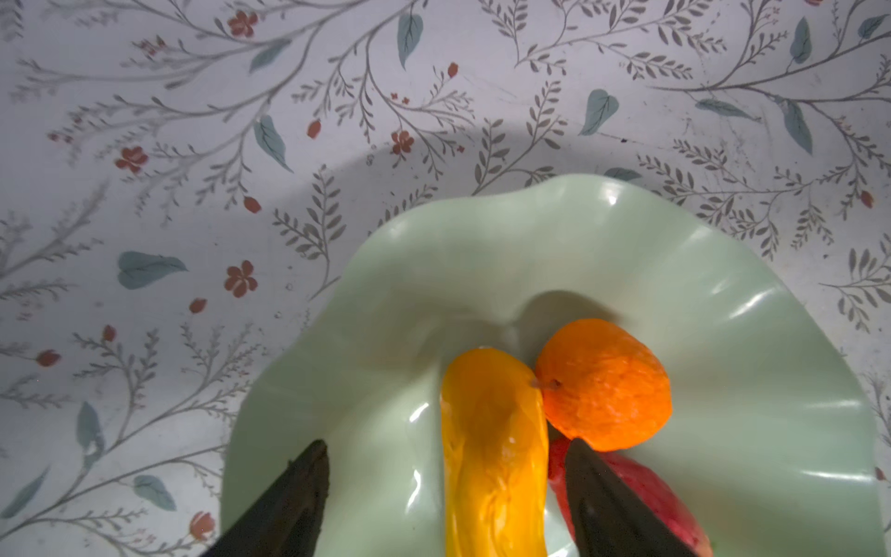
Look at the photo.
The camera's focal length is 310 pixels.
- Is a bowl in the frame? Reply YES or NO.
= YES.
